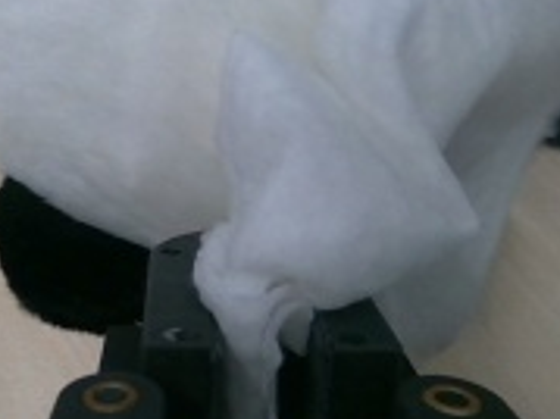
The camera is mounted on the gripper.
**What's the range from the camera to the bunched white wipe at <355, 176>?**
8.0 cm from the camera.

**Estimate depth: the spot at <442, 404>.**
I'd estimate 7.0 cm.

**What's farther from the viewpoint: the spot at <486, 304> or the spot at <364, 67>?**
The spot at <486, 304>.

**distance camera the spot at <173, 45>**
8.9 cm, roughly.

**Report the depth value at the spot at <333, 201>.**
8.0 cm from the camera.

